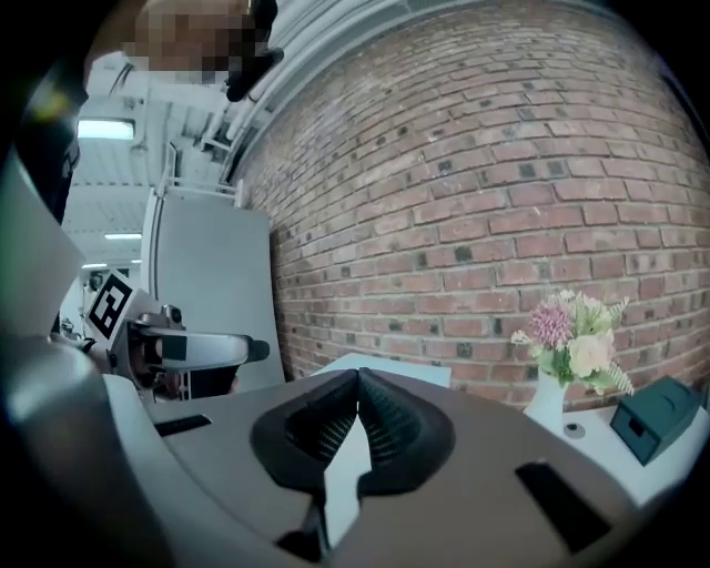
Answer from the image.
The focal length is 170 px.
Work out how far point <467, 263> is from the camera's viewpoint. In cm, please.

36.6

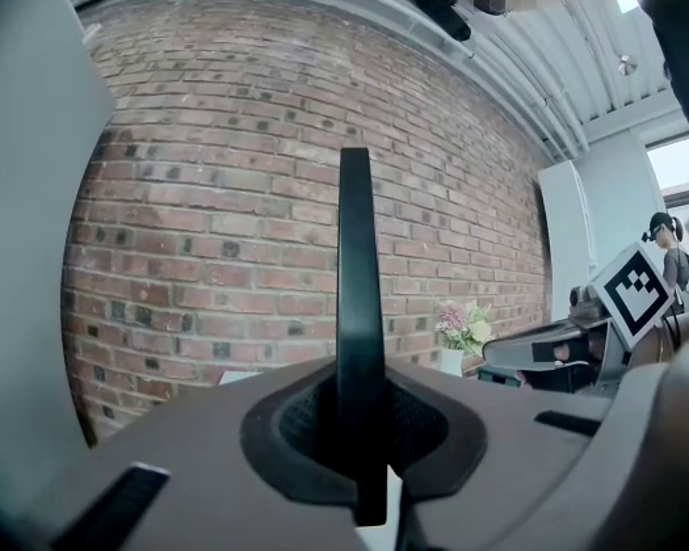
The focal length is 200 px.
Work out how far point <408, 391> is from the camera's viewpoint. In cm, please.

7.2

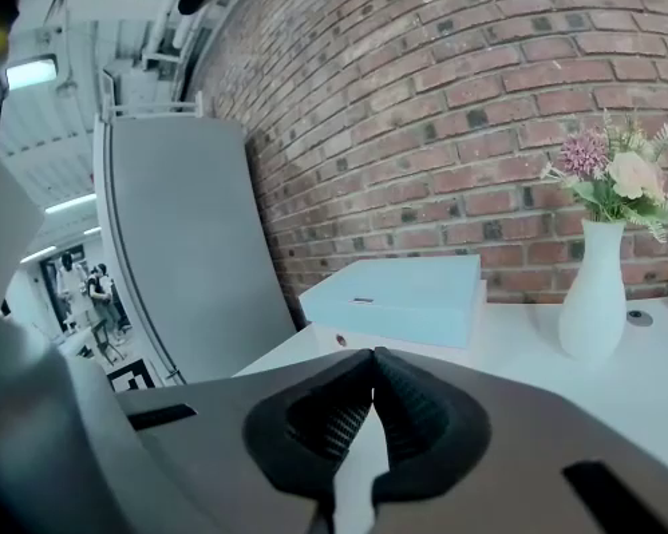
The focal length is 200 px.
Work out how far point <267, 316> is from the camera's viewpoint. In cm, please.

88.8

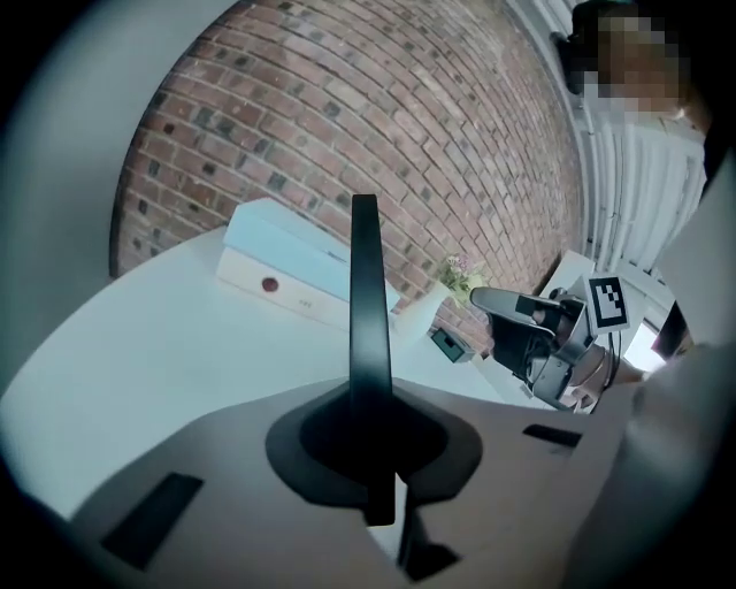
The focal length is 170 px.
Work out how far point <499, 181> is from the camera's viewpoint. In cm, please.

56.8

